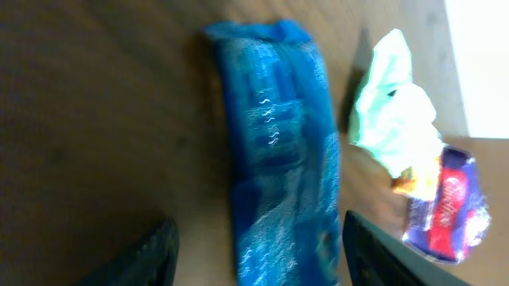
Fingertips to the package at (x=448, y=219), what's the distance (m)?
0.292 meters
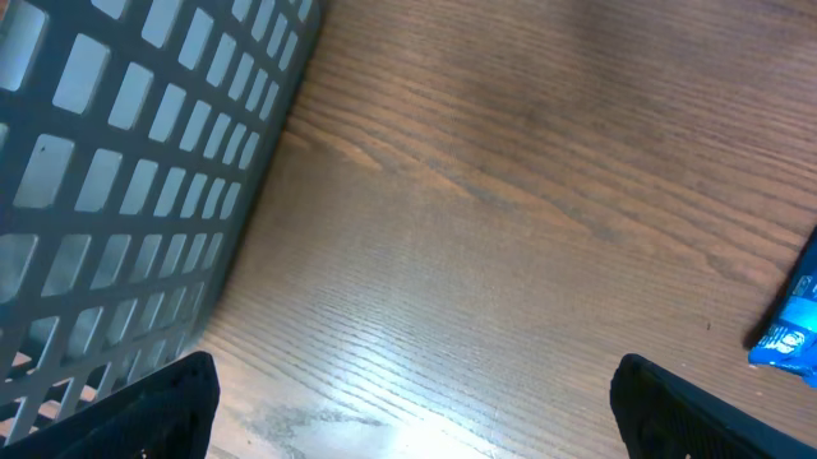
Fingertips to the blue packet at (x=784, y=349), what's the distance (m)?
0.299 meters
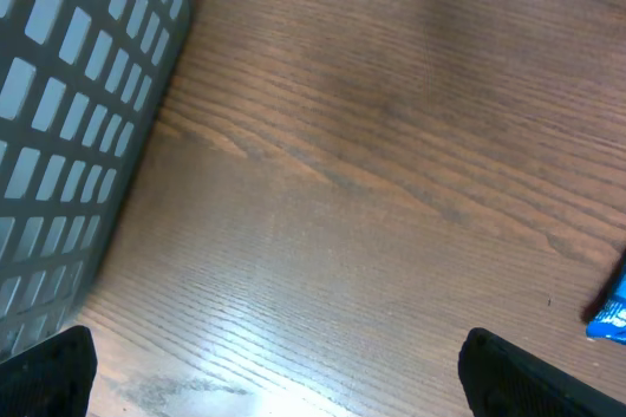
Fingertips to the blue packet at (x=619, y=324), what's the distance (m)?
0.299 meters
